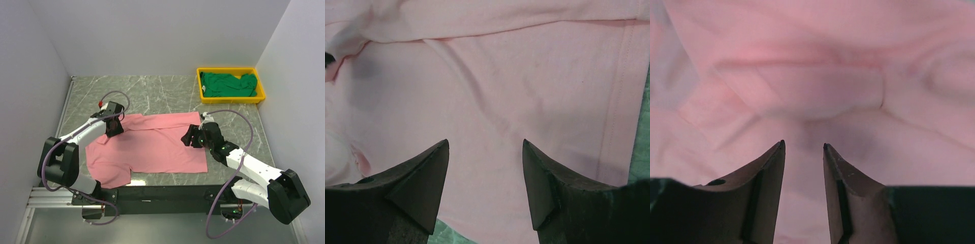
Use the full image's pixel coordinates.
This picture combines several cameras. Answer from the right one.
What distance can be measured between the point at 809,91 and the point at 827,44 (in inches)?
1.61

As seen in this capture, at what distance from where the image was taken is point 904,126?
0.19 meters

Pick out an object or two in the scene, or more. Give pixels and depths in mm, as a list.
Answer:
- collar (802,91): 173 mm

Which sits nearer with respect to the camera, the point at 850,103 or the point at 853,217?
the point at 853,217

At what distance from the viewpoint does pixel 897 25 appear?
0.16 m

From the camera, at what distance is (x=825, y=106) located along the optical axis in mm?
179

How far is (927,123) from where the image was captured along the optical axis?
186mm

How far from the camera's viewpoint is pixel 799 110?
18.0cm

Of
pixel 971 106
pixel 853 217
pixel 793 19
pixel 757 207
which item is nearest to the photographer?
pixel 853 217

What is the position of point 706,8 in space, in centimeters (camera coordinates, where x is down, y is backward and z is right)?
(-8.5, -14.5, -7.8)

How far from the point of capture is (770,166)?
10.0cm

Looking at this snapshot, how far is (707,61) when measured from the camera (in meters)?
0.16

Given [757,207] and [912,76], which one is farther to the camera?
[912,76]

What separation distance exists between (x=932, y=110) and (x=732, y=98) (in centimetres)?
18.0

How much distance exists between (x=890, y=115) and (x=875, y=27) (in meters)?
0.08

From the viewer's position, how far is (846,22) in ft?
0.51

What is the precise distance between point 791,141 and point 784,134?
0.01 metres

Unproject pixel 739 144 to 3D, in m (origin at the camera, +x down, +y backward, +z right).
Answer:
(0.021, -0.191, -0.070)
